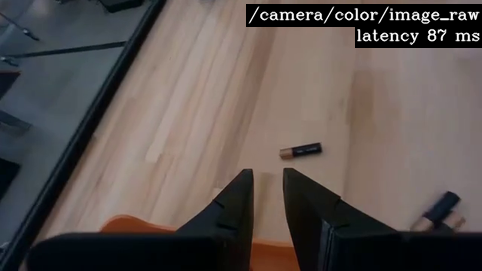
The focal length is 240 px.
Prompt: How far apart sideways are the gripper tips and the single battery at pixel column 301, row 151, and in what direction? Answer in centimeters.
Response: 5 centimeters right

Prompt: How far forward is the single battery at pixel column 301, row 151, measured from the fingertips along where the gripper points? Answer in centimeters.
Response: around 14 centimeters

